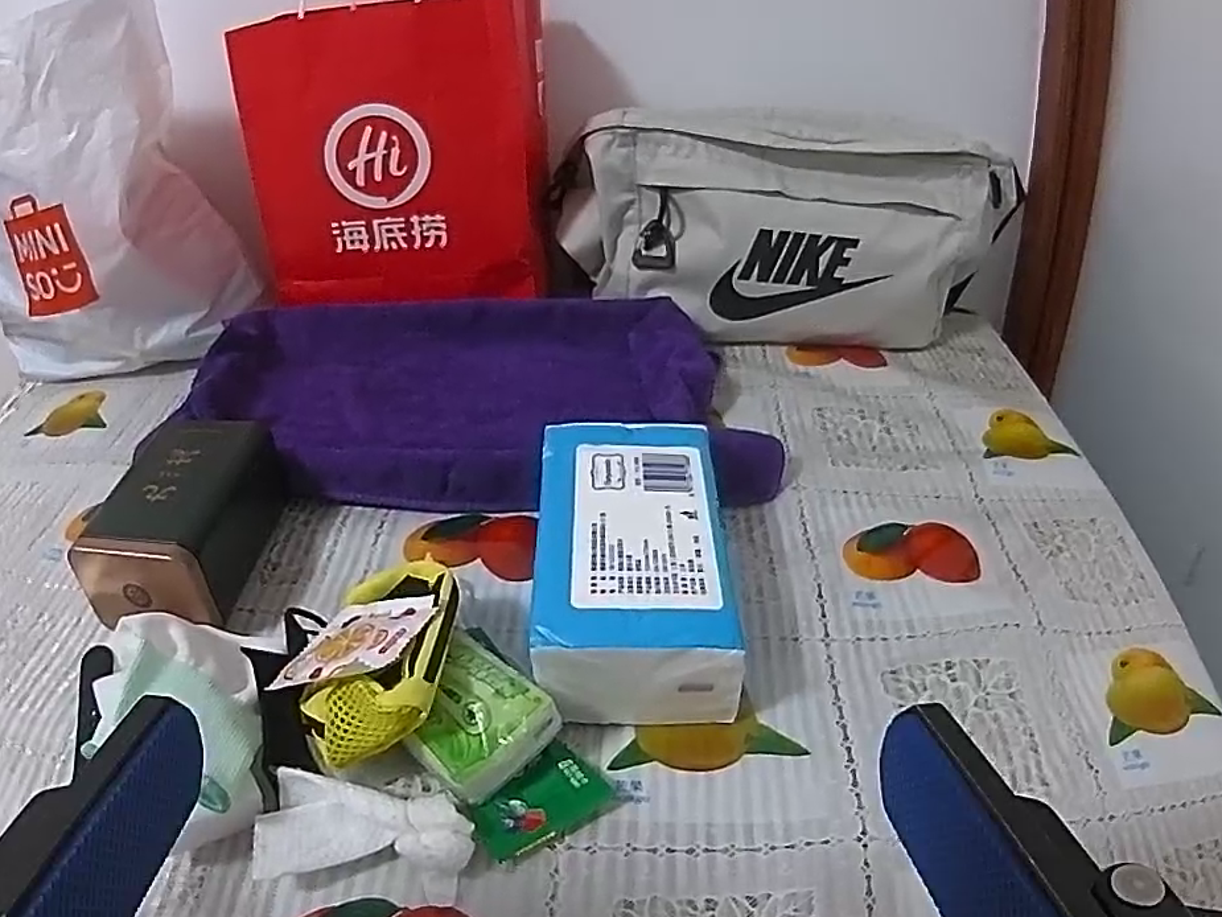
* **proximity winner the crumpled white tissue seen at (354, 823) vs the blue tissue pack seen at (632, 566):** crumpled white tissue
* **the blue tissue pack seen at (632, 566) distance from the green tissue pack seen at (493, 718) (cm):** 9.0
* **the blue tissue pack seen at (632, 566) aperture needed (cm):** 8.6
